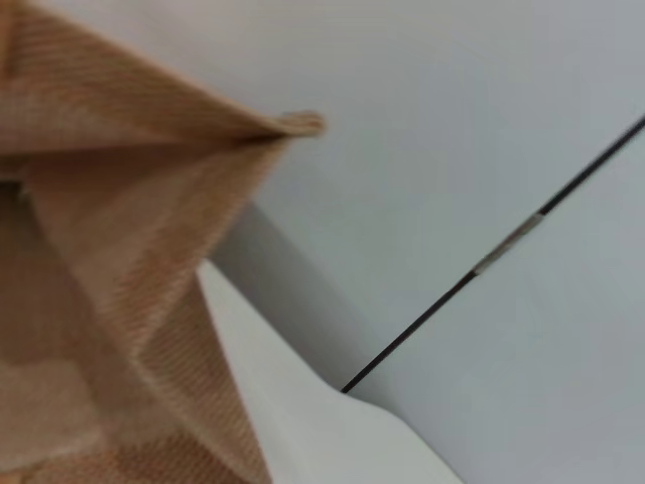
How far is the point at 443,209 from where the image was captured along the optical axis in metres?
0.30

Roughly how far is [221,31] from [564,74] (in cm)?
18.6

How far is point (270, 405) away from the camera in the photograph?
1.076 feet

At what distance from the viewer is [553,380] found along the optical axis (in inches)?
12.16

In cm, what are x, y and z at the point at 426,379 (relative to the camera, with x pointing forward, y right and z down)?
(35.7, 5.7, 8.0)

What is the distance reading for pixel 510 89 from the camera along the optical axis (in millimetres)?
258

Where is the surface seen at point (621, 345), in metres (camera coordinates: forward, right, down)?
(0.282, 0.134, 0.047)

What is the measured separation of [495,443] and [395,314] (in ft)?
0.30

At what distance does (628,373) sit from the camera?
286mm

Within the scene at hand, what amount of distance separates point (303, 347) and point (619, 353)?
7.68 inches

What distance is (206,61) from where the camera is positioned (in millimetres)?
353

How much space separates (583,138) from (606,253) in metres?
0.05

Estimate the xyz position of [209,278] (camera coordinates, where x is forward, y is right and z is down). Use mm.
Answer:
(366, -72, 21)

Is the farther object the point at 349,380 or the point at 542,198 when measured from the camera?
the point at 349,380

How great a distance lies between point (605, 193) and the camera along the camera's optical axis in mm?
255

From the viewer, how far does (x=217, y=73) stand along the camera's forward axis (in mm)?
352

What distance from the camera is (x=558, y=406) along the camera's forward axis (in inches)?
12.33

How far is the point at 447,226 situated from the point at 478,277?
0.03 m

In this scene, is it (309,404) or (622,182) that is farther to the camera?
(309,404)
